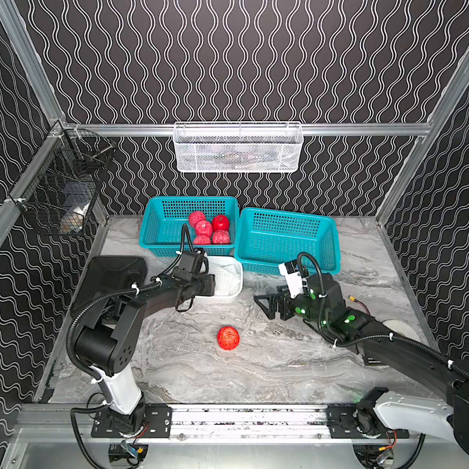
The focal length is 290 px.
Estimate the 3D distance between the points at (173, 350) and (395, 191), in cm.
99.9
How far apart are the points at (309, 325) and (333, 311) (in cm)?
9.6
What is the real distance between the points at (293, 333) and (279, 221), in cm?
42.4
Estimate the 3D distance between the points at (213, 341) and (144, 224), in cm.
48.3
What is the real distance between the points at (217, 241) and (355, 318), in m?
0.580
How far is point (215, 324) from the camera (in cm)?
93.7
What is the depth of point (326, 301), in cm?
62.1
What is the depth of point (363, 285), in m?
1.026
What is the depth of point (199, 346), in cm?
89.0
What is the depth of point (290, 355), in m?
0.872
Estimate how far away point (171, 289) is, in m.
0.664
